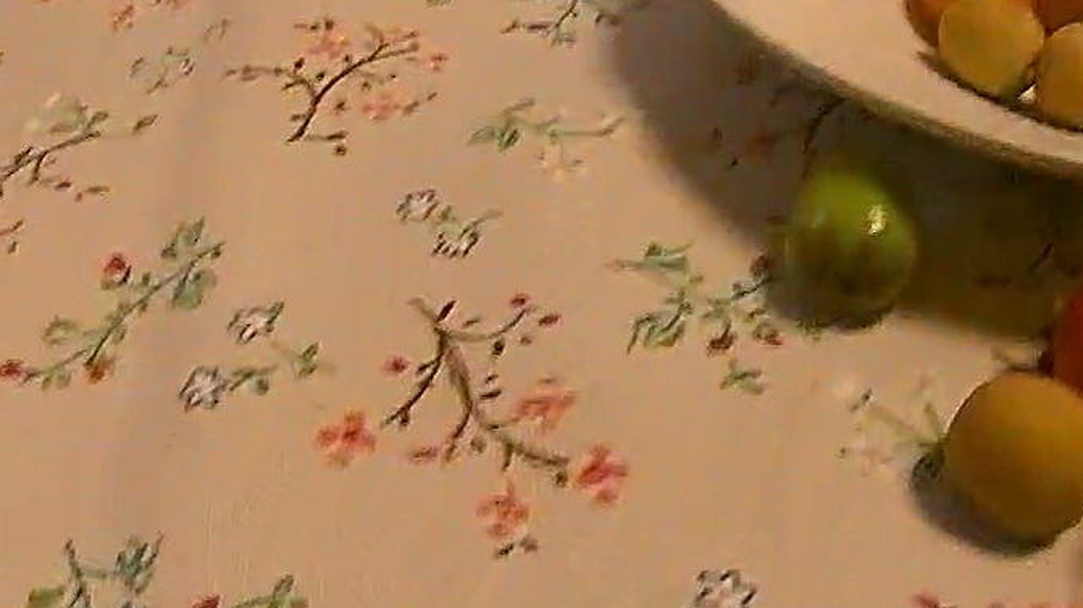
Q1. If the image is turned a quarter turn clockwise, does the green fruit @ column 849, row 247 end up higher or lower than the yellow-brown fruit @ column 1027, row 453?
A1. higher

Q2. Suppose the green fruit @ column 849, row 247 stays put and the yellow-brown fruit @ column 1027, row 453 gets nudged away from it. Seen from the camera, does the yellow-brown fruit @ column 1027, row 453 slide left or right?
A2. right

